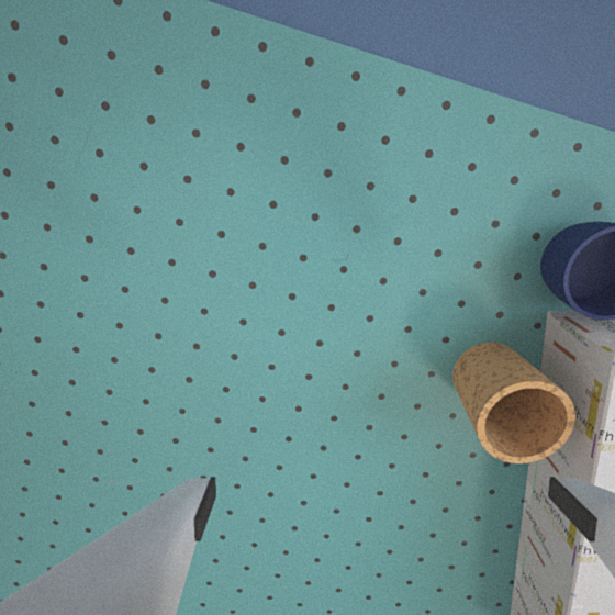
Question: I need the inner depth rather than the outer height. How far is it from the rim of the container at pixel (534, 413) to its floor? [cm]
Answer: 3.4

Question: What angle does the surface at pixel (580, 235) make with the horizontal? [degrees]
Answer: 89

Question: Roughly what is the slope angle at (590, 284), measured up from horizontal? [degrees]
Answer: 0

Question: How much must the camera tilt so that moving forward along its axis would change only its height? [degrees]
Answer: 19

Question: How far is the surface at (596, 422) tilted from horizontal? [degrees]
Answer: 88

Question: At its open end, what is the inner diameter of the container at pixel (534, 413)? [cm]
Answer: 2.9

